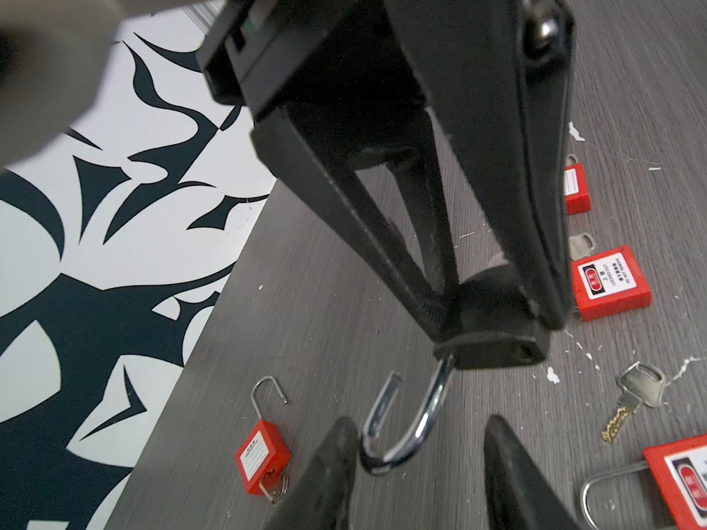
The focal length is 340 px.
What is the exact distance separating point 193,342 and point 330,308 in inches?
11.82

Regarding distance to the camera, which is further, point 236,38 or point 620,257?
point 620,257

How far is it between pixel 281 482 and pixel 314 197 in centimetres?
32.1

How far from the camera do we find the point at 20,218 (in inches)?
19.47

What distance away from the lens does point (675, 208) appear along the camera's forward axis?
0.21 m

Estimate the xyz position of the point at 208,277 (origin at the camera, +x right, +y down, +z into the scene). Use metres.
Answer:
(-0.240, 0.017, 0.639)

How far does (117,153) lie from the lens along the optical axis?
0.57 meters

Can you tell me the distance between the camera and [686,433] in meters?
0.16

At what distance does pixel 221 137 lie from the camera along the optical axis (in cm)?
70.2

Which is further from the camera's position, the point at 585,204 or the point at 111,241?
the point at 111,241

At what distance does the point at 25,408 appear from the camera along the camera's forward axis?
47.3cm

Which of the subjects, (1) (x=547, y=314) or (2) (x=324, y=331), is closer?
(1) (x=547, y=314)

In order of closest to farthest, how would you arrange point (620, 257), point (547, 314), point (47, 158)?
point (547, 314)
point (620, 257)
point (47, 158)

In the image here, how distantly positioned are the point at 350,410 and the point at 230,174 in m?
0.53

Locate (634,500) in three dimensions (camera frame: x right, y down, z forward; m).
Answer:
(0.156, 0.123, 0.168)

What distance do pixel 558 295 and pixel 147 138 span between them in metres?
0.68

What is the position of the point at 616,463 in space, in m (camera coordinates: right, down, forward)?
(0.155, 0.111, 0.180)

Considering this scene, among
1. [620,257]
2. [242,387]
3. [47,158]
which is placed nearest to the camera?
[620,257]

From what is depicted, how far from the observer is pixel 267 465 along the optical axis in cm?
33.3

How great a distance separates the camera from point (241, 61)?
0.09 meters

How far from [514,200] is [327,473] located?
2.60 inches

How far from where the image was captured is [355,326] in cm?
37.6

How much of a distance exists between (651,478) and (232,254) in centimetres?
64.9
